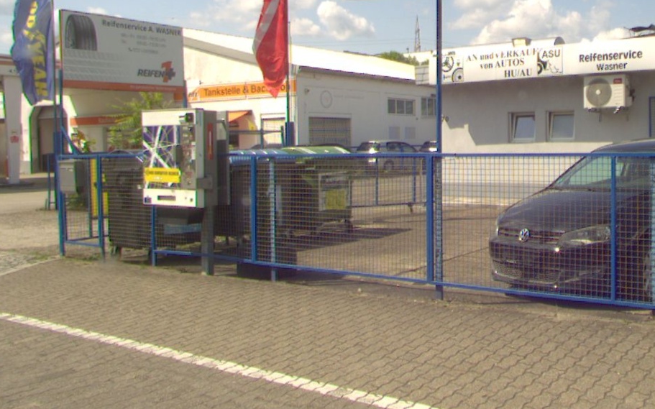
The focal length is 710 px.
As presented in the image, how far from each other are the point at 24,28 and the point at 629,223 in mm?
17616

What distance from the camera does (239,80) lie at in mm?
32954

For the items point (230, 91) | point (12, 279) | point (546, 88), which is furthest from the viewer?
point (230, 91)

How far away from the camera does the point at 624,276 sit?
18.0 ft

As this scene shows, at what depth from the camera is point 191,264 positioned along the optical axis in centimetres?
960

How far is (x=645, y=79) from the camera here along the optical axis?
1364 centimetres

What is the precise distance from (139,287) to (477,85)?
35.5 feet

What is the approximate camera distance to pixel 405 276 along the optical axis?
7.99 metres

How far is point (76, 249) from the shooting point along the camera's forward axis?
11.1m

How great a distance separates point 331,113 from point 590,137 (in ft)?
61.3

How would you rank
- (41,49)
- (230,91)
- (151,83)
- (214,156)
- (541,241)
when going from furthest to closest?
(230,91), (41,49), (151,83), (214,156), (541,241)

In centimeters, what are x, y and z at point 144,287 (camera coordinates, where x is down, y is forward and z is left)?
(77, 759, 176)

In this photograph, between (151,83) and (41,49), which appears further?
(41,49)

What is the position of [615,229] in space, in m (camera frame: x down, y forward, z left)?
(0.20, 5.12, -2.19)

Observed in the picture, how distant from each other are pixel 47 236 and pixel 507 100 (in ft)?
31.5

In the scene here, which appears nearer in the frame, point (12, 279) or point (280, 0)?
point (12, 279)

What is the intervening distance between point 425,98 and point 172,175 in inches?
1213

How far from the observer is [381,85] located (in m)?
34.7

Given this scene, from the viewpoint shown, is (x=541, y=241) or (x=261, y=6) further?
(x=261, y=6)

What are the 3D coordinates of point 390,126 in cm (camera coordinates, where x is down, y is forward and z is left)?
(-376, 3541, -318)

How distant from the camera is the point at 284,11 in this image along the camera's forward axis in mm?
13306

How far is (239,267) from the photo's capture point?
8314mm

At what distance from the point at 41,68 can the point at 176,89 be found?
8.88 meters
